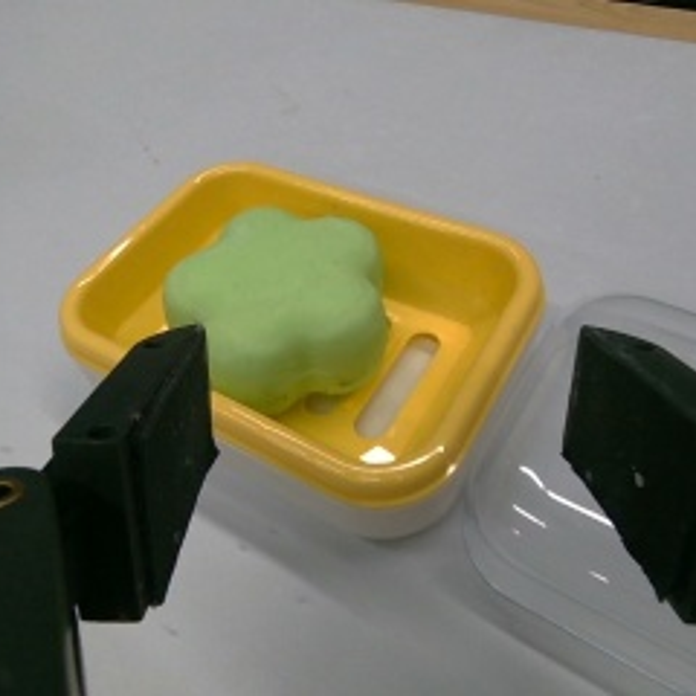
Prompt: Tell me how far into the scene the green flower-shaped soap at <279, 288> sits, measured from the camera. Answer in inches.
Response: 6.6 in.

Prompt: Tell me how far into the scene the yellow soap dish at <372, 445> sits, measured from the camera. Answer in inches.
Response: 7.0 in.

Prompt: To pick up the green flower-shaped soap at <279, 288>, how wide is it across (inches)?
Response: 2.4 in.

